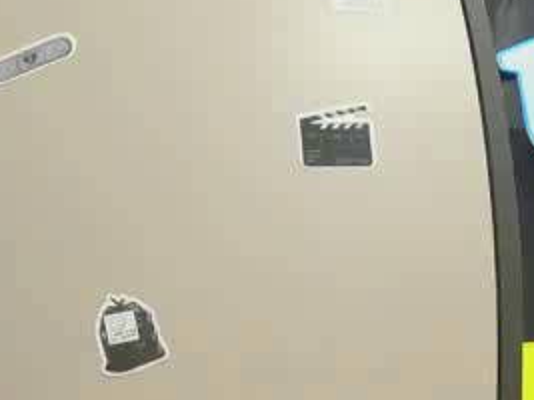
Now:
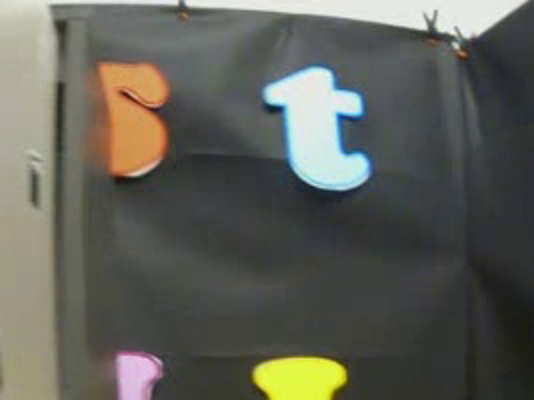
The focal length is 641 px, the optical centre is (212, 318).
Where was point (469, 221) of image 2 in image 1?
out of view
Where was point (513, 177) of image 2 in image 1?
out of view
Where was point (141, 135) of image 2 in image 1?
hidden
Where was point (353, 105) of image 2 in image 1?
out of view
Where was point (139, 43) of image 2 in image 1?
out of view
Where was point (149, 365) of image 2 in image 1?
hidden
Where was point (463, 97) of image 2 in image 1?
out of view
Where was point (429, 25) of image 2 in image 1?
out of view
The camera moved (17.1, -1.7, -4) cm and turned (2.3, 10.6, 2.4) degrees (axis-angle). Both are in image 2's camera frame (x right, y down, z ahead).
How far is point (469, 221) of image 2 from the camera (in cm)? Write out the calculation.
Same point in image 1: out of view, so can't triangulate
Estimated depth ≈ 103.5 cm
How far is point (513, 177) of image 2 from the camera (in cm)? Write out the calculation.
Same point in image 1: out of view, so can't triangulate
Estimated depth ≈ 91.4 cm
